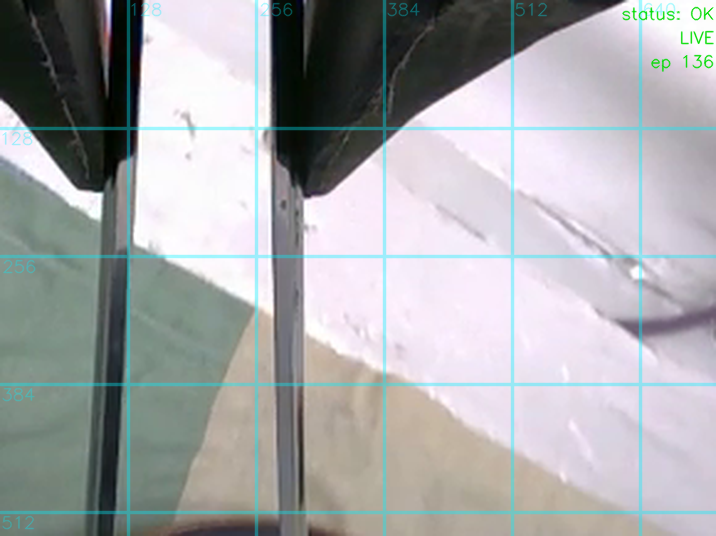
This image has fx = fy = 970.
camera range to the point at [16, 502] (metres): 0.255
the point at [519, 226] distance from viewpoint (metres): 0.463
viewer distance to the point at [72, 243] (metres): 0.292
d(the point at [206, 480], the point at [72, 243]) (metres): 0.084
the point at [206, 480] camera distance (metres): 0.291
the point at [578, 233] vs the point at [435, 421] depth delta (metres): 0.139
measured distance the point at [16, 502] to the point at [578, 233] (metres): 0.316
